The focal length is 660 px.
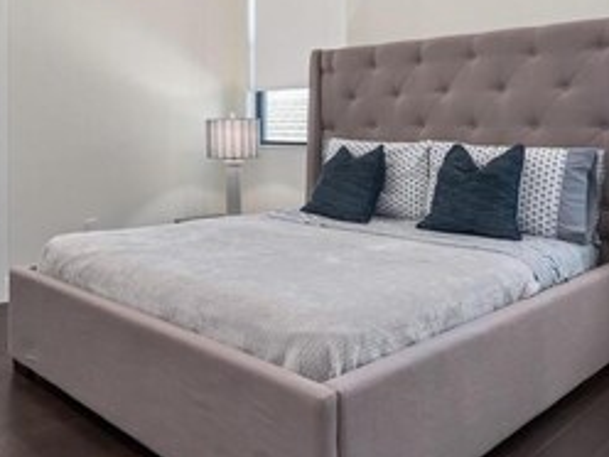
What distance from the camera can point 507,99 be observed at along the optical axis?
3.42 meters

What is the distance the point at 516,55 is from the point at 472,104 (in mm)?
312

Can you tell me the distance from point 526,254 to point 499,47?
4.05ft

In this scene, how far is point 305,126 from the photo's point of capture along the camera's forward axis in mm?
4637

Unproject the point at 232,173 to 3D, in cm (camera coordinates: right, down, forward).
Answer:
(-51, -39, 441)

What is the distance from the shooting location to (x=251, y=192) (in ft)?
16.1

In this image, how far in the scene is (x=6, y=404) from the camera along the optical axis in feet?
7.80

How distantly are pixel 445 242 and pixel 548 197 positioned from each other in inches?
20.7

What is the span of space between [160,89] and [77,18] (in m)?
0.78

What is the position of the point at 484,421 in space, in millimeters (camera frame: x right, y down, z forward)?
(494, 542, 2154)

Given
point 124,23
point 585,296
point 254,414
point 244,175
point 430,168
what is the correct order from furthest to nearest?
point 244,175, point 124,23, point 430,168, point 585,296, point 254,414

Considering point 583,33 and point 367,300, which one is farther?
point 583,33

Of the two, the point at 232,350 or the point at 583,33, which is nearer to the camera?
the point at 232,350

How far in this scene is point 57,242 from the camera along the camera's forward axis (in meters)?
2.56

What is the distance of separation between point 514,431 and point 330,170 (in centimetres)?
160

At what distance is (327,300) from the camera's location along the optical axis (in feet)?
6.17

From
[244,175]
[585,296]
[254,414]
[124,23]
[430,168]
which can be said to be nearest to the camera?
[254,414]

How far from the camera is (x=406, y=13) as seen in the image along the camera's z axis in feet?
12.7

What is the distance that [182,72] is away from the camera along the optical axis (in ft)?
14.7

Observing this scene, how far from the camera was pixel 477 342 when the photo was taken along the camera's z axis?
6.83 ft

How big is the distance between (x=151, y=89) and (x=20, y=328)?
219 cm

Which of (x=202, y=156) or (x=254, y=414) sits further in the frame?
(x=202, y=156)

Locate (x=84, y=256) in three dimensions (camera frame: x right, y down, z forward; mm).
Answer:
(-838, 104, 2401)
